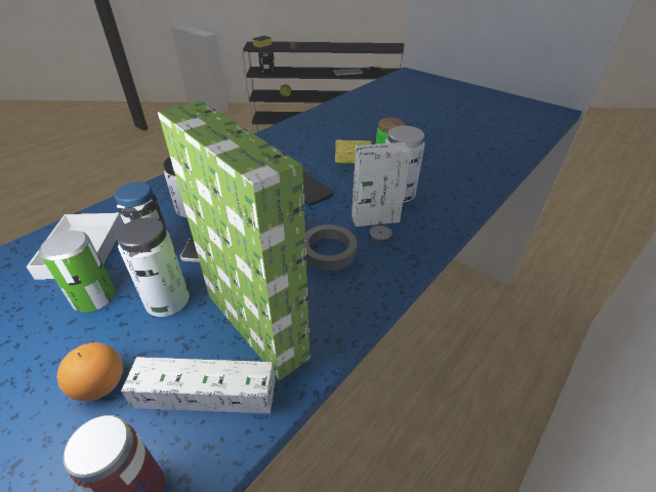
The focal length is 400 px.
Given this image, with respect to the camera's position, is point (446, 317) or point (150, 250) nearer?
point (150, 250)

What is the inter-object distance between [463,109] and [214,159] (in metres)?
1.101

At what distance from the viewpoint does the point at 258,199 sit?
1.166 feet

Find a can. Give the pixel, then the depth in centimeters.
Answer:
[78,270], 58.3 centimeters

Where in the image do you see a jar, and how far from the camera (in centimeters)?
(153, 265), 56.0 centimeters

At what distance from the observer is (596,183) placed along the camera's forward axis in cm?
244.5

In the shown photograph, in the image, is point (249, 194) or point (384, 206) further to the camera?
point (384, 206)

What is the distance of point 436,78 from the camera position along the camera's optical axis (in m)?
1.492

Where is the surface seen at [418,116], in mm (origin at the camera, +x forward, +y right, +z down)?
(1229, 280, -400)

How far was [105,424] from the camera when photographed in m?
0.378

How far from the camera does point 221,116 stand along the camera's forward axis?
448 mm

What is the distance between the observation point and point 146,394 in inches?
19.45

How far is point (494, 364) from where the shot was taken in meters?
1.488

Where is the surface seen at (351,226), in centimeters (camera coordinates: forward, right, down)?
(81.4, 4.7, -4.1)

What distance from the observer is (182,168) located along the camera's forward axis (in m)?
0.476

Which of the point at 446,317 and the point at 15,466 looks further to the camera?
the point at 446,317

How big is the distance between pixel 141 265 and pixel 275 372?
0.778 feet

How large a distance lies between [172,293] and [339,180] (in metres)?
0.484

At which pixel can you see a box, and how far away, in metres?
(245, 229), 0.402 metres

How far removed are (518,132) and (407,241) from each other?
625mm
